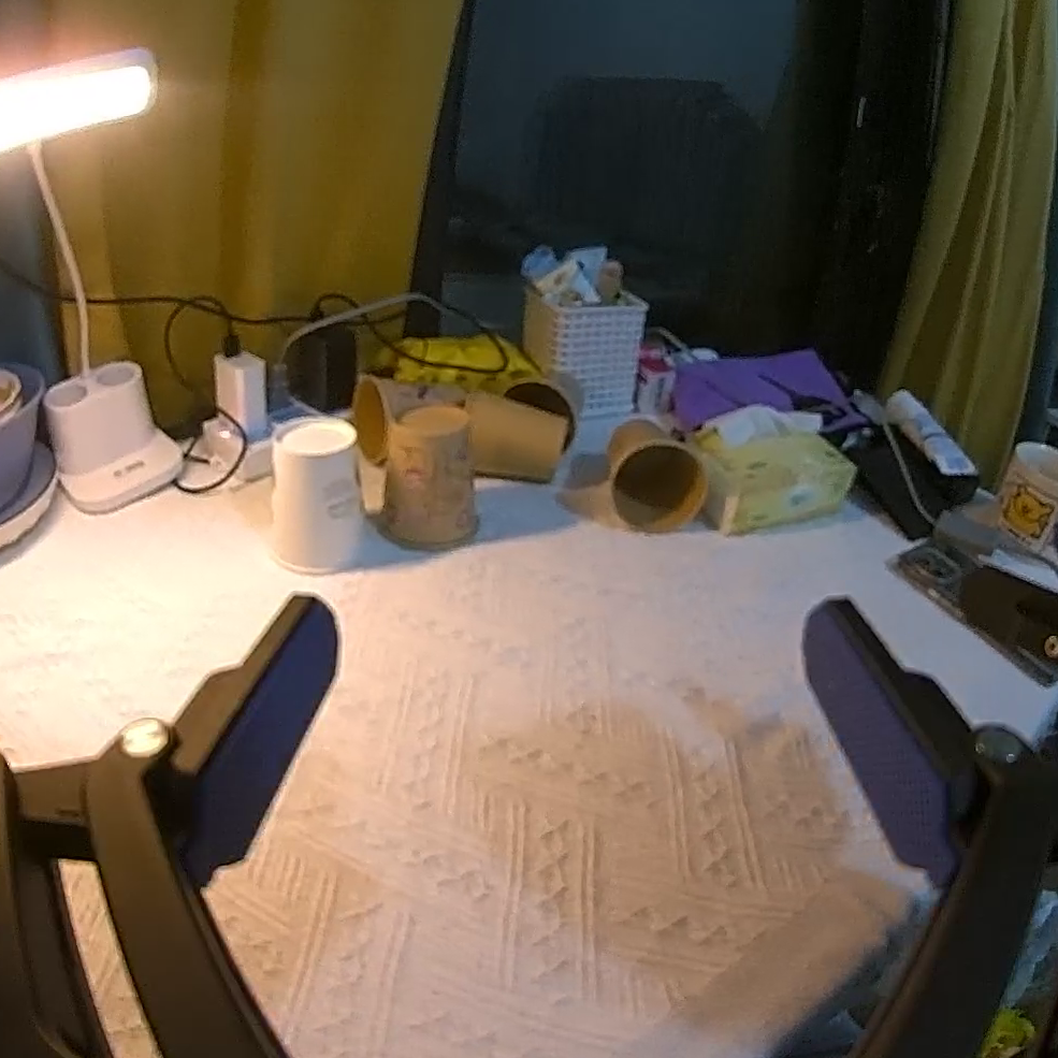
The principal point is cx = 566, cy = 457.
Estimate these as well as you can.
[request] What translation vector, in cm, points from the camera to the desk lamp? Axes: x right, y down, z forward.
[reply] [-35.6, 1.9, 43.1]
